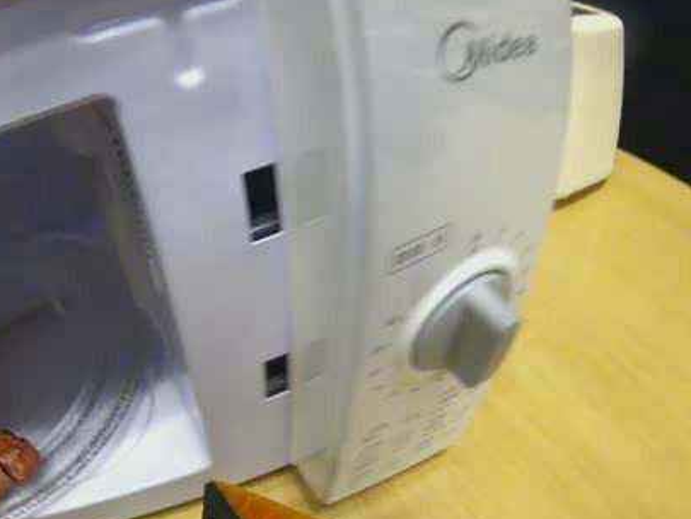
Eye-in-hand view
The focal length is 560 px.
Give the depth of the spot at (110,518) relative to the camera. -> 23.2 cm.
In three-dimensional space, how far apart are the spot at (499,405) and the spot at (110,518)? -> 21.9 cm.
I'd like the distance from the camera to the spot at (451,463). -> 27.5 cm.
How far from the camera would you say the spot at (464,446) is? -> 28.1 cm.
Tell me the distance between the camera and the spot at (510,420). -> 28.6 cm.
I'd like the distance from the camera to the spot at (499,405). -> 29.5 cm.
